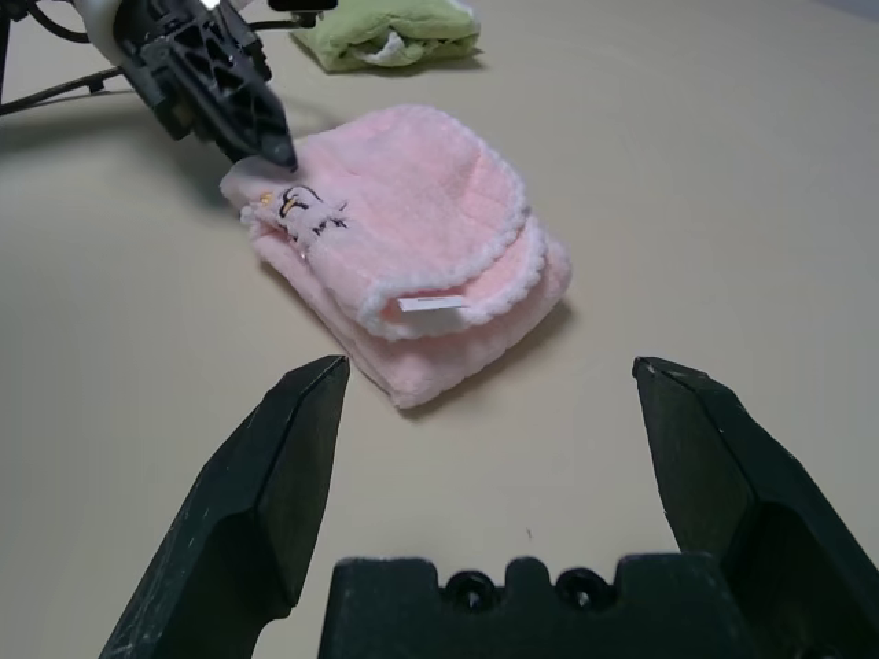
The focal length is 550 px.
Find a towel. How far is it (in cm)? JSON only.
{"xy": [412, 247], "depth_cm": 24.6}
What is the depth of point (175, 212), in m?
0.30
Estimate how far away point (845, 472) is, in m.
0.23
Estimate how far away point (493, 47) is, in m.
0.57
